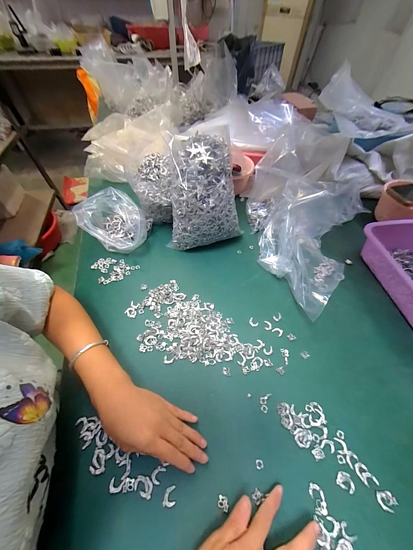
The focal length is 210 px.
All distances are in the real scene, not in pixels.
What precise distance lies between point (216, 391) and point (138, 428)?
0.133 m

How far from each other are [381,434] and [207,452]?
261mm

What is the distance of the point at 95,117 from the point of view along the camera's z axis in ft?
4.520

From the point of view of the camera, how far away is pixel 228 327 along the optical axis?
1.320 feet

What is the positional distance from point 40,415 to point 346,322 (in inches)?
19.53

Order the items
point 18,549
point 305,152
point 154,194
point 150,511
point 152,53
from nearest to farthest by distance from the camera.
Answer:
point 18,549, point 150,511, point 154,194, point 305,152, point 152,53

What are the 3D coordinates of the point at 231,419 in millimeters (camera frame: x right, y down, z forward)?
(38, 222, 316)

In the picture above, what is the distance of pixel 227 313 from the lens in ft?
1.383

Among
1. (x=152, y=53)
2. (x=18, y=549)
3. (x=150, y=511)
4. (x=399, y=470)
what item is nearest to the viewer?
(x=18, y=549)

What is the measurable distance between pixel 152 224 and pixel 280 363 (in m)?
0.455

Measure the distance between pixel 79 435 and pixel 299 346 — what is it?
0.381 m

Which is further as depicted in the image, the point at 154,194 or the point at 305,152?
the point at 305,152

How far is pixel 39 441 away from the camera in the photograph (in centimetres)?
19.2

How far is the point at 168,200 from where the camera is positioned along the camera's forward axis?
0.468 m

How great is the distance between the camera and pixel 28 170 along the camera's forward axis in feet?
6.454

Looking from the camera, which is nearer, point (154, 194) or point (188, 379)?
point (188, 379)

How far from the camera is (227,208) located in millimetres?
438

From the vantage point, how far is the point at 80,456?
0.282 metres

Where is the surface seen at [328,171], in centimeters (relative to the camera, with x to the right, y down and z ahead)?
(35.8, -30.4, 60.3)

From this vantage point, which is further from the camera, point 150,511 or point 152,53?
point 152,53

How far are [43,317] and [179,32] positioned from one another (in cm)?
199.6

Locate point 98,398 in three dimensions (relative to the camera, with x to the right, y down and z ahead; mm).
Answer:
(-143, 164, 272)

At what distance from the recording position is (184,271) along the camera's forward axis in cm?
47.9
